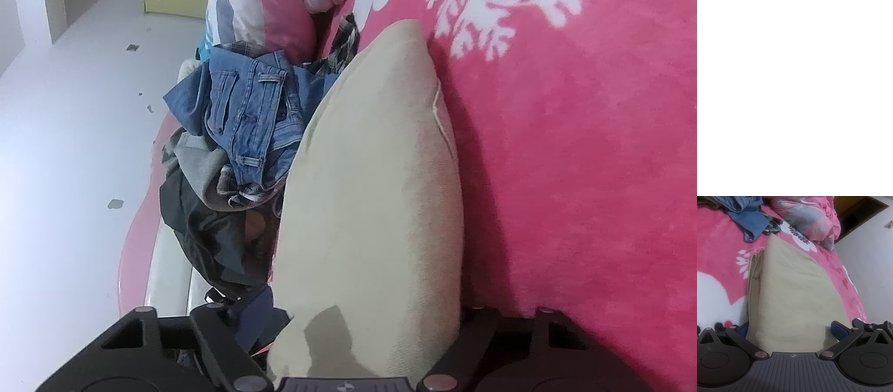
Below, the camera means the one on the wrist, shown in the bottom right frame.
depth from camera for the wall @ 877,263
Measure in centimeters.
Roughly 129.1 cm from the viewpoint.
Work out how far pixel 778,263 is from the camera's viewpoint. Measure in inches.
Approximately 6.4 in.
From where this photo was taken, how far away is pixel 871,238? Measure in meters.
I'd estimate 1.414 m.
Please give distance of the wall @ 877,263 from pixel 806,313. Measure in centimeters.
I get 171.9 cm.
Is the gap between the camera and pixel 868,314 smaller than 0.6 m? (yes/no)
no
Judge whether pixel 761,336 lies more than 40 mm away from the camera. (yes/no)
yes
